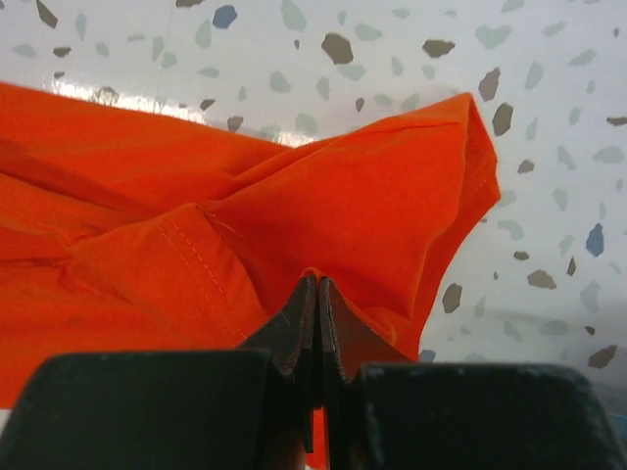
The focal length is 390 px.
(1) the depth at point (22, 42)?
Solution: 22.9 centimetres
(2) Point (461, 47) — depth?
Solution: 23.6 centimetres
(3) Please verify whether the lens is less than 40 centimetres from point (413, 45). (Y/N)
Solution: Y
(4) What is the depth value of point (19, 159)?
Solution: 22.7 centimetres
(5) Find the real distance, not the image one, between point (431, 71) and point (461, 47).
Solution: 2.4 centimetres
(6) What is the distance between the camera and point (602, 76)?
Solution: 24.1 centimetres
(7) Give me the range from the camera to point (526, 245).
Solution: 25.3 centimetres
